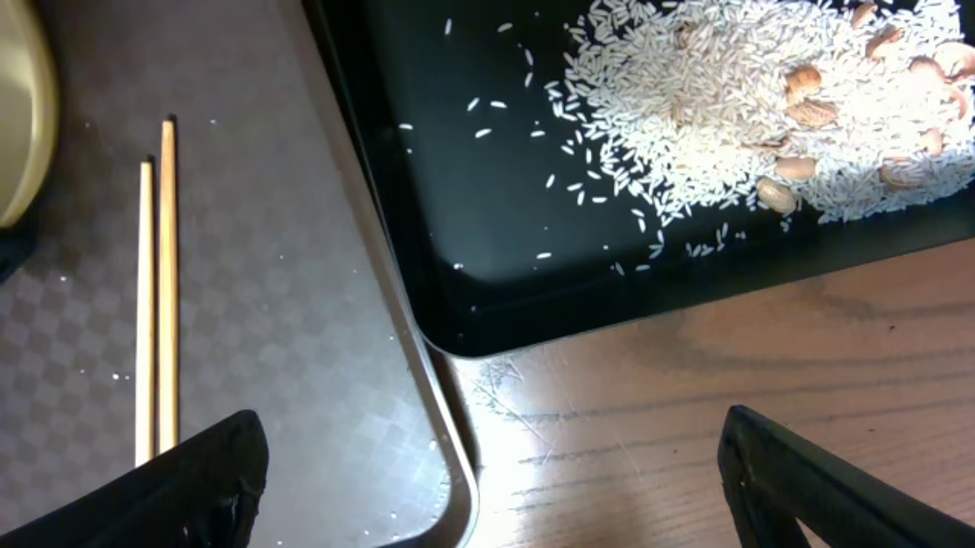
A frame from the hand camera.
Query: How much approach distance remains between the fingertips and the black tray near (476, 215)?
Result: 153 millimetres.
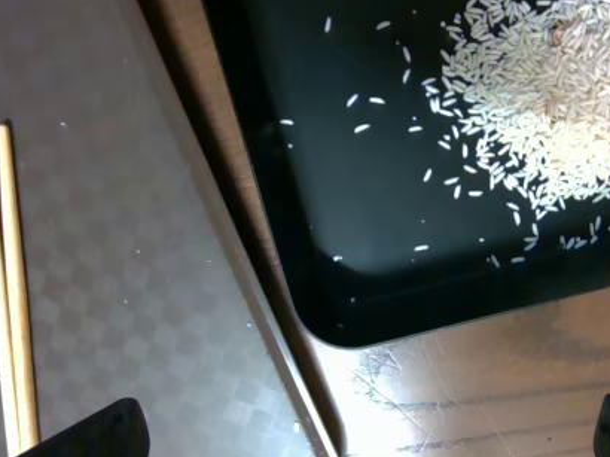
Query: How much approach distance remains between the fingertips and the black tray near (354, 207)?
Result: 153 millimetres.
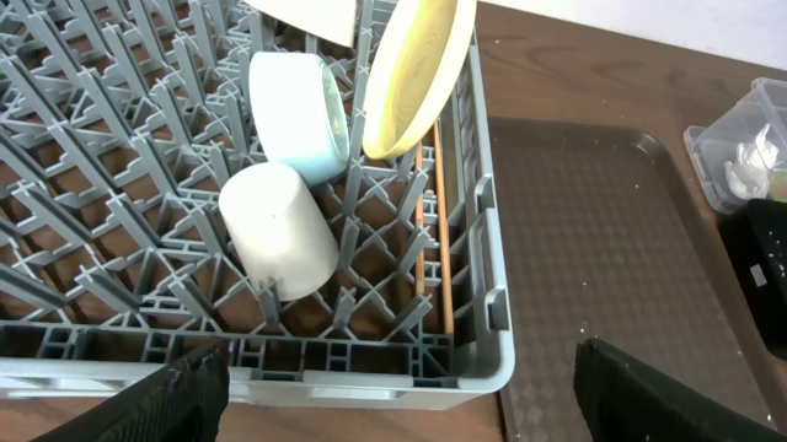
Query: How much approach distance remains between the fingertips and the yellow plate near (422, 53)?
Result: 320 millimetres.
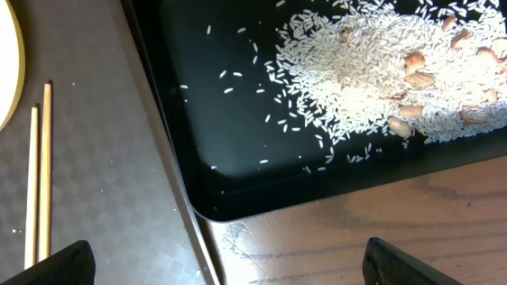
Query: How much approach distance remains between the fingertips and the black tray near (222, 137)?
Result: 153 millimetres.
